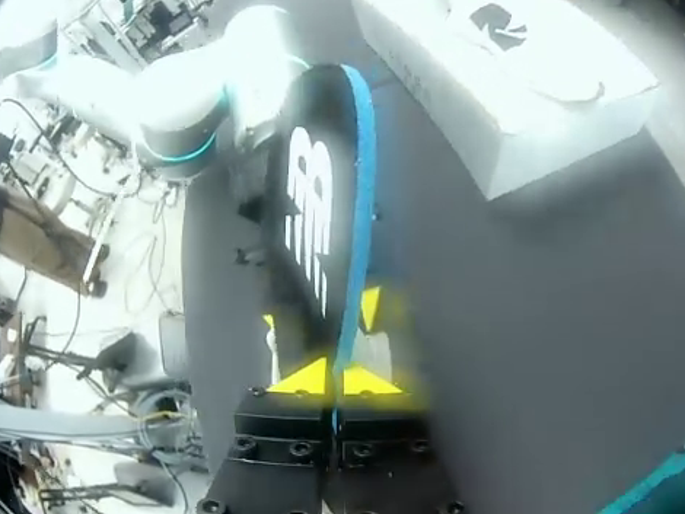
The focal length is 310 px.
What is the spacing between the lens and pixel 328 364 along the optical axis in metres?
0.109

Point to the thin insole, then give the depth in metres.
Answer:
[319, 208], 0.115 metres

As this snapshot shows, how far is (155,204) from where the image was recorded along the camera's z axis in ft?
5.345

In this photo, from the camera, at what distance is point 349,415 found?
7.7 centimetres

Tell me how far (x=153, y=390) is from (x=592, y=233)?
1.286 meters

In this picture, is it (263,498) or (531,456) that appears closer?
(263,498)

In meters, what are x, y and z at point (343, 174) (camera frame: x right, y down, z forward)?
(0.000, -0.026, 0.095)

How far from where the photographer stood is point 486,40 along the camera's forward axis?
333 millimetres

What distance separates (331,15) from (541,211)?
573 mm

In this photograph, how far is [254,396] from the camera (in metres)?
0.084

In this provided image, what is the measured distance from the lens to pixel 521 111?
207 mm

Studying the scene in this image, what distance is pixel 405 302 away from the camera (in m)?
0.285

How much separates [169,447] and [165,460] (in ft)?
0.422

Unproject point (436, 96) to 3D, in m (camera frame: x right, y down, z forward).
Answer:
(0.102, -0.172, 0.288)

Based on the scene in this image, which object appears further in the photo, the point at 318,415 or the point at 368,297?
the point at 368,297

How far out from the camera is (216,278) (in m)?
0.358

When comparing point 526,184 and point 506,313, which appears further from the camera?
point 526,184

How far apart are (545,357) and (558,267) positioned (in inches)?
3.49
